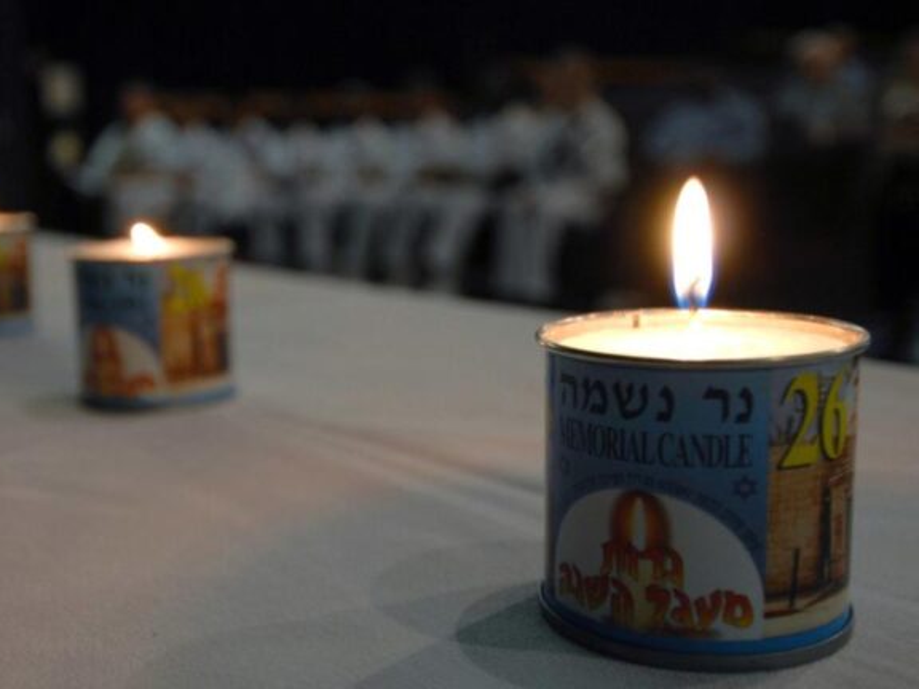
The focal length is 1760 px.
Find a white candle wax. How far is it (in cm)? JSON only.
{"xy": [701, 335], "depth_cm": 35.1}
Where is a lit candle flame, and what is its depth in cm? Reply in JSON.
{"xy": [693, 246], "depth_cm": 35.9}
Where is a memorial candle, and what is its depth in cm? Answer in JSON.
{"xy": [701, 476], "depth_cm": 31.1}
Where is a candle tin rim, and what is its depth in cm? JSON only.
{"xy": [744, 362], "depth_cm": 30.6}
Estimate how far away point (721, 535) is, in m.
0.311
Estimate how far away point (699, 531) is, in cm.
31.1
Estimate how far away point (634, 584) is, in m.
0.315
